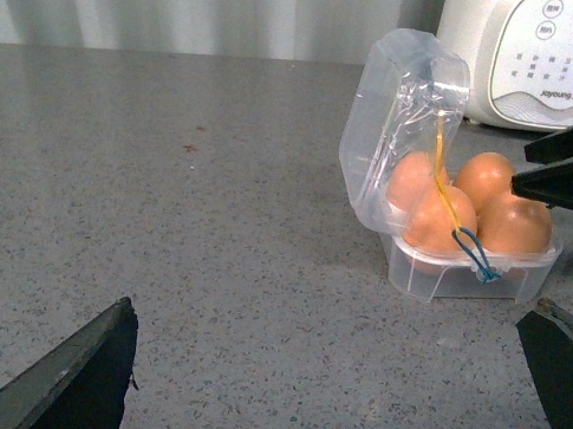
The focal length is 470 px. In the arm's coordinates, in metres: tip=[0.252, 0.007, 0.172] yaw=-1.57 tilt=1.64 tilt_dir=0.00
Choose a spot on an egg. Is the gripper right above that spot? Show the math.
Egg: pixel (514, 223)
Going straight down, the gripper lands: below the picture
Offset right in the picture ≈ 0.119 m
Offset up in the picture ≈ 0.149 m
Picture right, in the arm's axes = (cos(yaw), sin(yaw)) = (cos(-1.57), sin(-1.57)) = (0.001, -1.000)
Picture up, in the arm's axes = (-sin(yaw), cos(yaw)) = (1.000, 0.001)
Move = offset right × picture right + offset up × picture up = 0.119 × (0.001, -1.000) + 0.149 × (1.000, 0.001) = (0.149, -0.119) m
Target = tip + move = (0.252, 0.007) + (0.149, -0.119) = (0.401, -0.112) m
Length of the move = √(0.149² + (-0.119)²) = 0.191 m
Lined up (within 0.02 m)? 0.191 ≥ 0.02, so no
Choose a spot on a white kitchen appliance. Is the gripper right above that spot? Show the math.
White kitchen appliance: pixel (553, 14)
Going straight down, the gripper lands: below the picture
Offset right in the picture ≈ 0.234 m
Offset up in the picture ≈ 0.378 m
Picture right, in the arm's axes = (cos(yaw), sin(yaw)) = (cos(-1.57), sin(-1.57)) = (0.001, -1.000)
Picture up, in the arm's axes = (-sin(yaw), cos(yaw)) = (1.000, 0.001)
Move = offset right × picture right + offset up × picture up = 0.234 × (0.001, -1.000) + 0.378 × (1.000, 0.001) = (0.378, -0.234) m
Target = tip + move = (0.252, 0.007) + (0.378, -0.234) = (0.630, -0.227) m
Length of the move = √(0.378² + (-0.234)²) = 0.445 m
Lined up (within 0.02 m)? 0.445 ≥ 0.02, so no
